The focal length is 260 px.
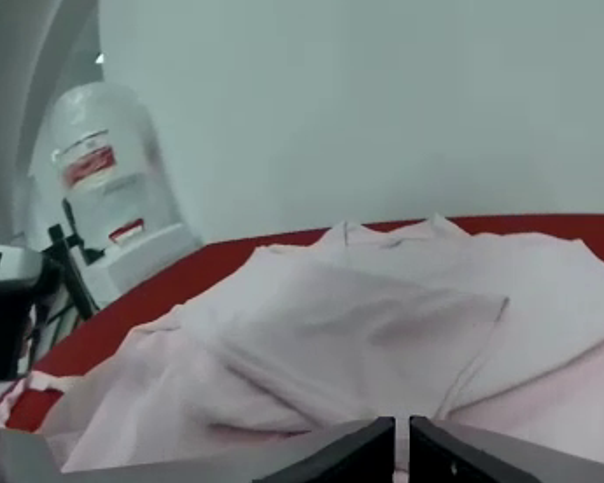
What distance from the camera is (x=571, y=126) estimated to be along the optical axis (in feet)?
0.904

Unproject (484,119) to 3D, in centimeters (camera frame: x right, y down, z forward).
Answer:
(28.3, -22.1, 36.2)

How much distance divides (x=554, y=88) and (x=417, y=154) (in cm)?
26.5

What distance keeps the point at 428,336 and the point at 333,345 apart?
7.1 cm

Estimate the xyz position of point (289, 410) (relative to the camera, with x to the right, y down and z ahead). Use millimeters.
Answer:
(-13, 99, 143)

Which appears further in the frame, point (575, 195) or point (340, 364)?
point (575, 195)

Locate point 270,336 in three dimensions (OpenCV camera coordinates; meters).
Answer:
(-0.030, 0.081, 0.227)

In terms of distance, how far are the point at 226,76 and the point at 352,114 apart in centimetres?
34.0

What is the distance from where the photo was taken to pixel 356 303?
8.76 inches

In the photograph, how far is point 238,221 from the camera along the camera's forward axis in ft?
2.470

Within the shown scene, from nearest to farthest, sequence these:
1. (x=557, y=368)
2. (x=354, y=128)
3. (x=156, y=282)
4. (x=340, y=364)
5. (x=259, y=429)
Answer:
(x=557, y=368) < (x=259, y=429) < (x=340, y=364) < (x=354, y=128) < (x=156, y=282)

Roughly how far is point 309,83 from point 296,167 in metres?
0.174

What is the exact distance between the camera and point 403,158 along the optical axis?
1.525ft

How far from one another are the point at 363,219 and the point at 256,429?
467mm

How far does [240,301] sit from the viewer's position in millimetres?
318

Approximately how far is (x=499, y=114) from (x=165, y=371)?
56.6 cm

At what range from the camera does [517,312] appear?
126mm

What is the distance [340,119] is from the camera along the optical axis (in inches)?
20.07

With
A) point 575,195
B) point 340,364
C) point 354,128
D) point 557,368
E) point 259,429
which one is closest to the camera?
point 557,368

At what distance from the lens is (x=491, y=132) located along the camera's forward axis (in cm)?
36.2

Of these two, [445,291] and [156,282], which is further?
[156,282]

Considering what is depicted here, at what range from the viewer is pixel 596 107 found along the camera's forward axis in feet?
0.786

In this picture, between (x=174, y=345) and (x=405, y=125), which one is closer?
(x=174, y=345)
